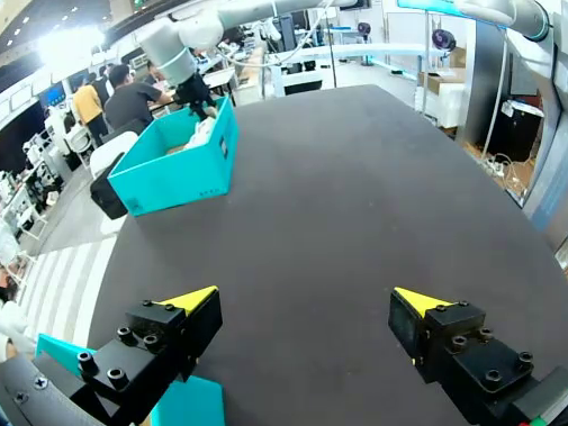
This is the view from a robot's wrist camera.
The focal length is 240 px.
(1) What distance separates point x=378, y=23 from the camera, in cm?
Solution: Its depth is about 359.4 centimeters.
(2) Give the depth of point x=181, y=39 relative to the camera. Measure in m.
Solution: Looks like 0.429 meters.
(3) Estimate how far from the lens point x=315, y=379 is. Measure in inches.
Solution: It's about 9.9 inches away.
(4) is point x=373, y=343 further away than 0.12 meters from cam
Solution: yes
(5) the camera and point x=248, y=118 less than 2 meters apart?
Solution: yes
